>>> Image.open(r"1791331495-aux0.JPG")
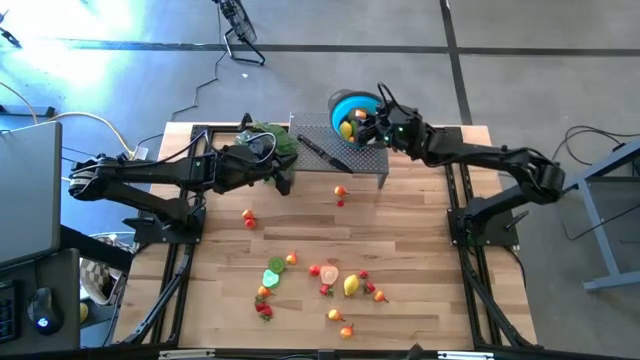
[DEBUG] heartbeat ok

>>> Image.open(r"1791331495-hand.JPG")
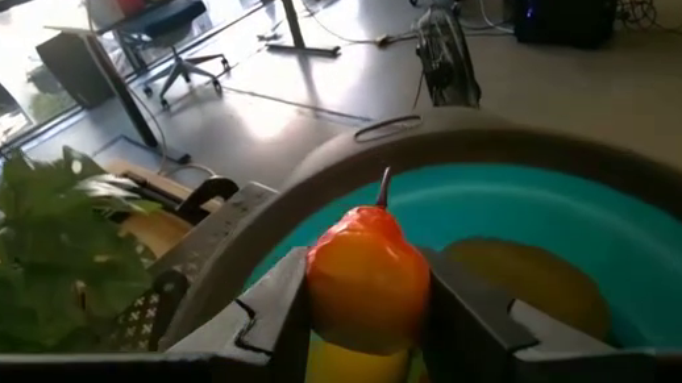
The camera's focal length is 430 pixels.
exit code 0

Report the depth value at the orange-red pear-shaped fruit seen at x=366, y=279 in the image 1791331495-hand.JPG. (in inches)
3.4 inches
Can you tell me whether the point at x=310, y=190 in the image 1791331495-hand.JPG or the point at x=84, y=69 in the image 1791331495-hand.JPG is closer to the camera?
the point at x=310, y=190 in the image 1791331495-hand.JPG
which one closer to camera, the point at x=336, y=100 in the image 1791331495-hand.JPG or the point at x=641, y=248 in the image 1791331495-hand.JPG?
the point at x=641, y=248 in the image 1791331495-hand.JPG
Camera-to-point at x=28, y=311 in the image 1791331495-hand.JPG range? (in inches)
8.8 inches
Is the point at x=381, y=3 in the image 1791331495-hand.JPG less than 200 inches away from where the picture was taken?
yes
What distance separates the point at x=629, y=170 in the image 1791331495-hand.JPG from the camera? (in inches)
6.2 inches
